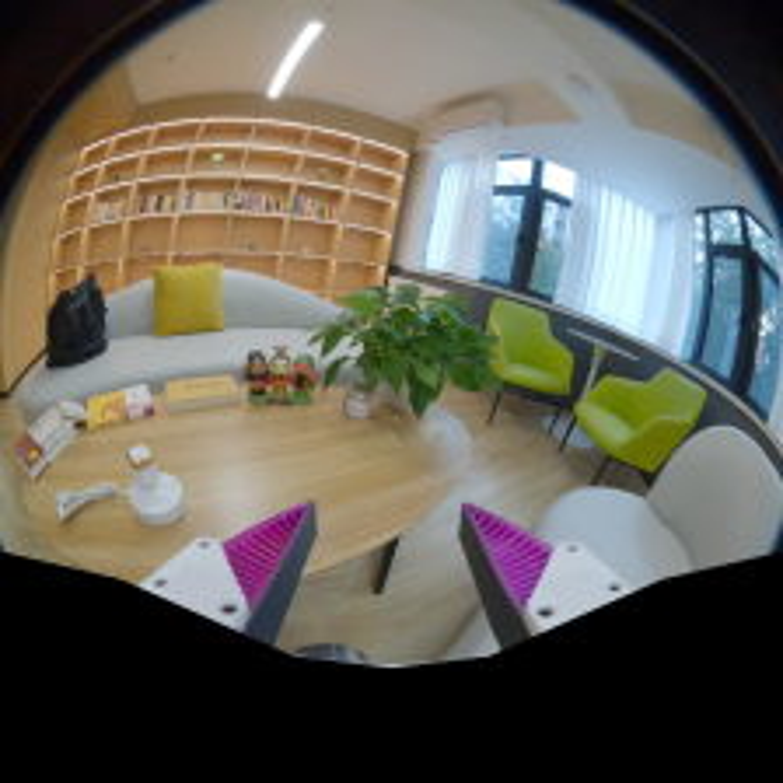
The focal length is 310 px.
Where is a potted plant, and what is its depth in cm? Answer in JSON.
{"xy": [407, 344], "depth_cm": 67.9}
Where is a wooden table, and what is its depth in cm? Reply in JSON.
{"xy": [281, 473], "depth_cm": 51.6}
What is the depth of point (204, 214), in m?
2.079
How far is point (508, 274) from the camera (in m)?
2.862
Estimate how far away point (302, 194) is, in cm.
253.2
